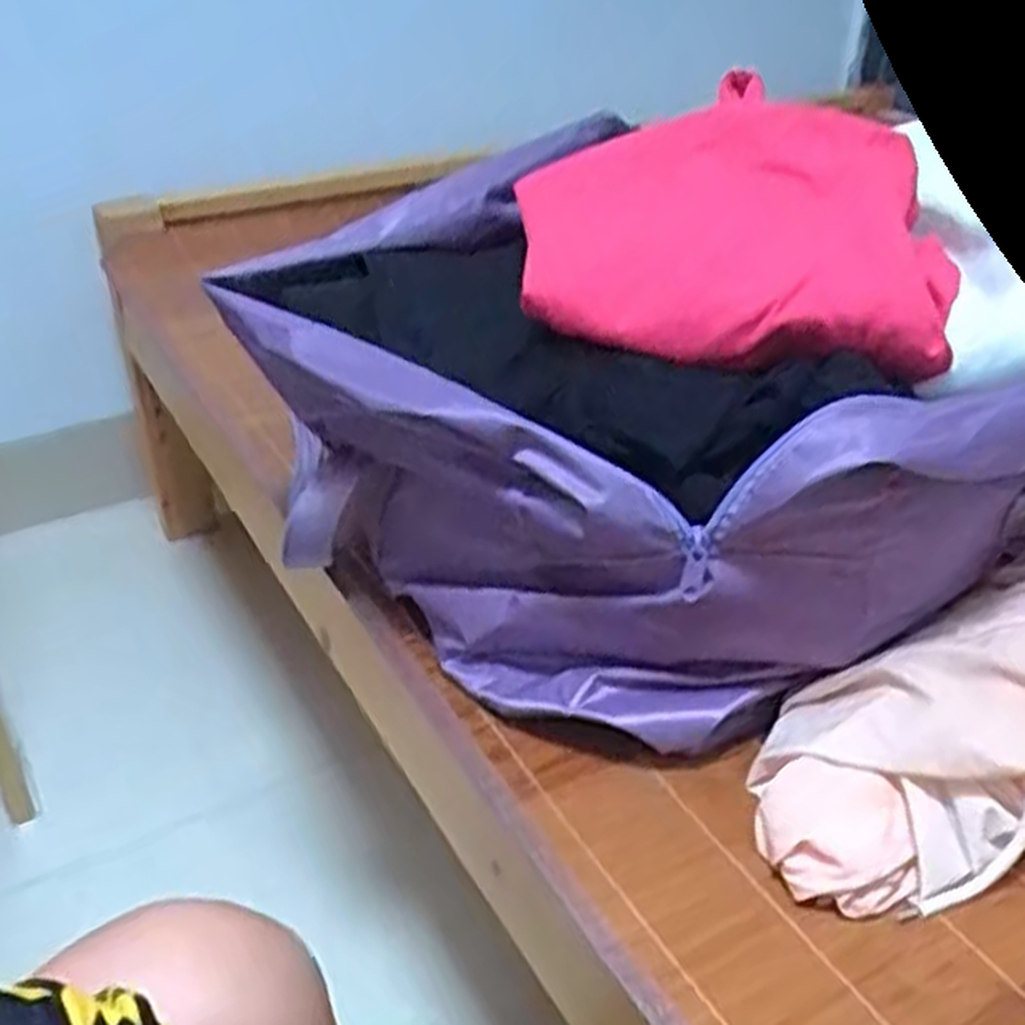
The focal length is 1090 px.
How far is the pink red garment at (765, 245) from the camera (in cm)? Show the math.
Opposite edges: (521, 223), (956, 265)
Actual size ≈ 24.3 cm
Apparent size = √((956 − 521)² + (265 − 223)²) = 437 px
Distance from the camera = focal length × actual size ÷ apparent size = 1090 × 24.3 ÷ 437 = 60.6 cm
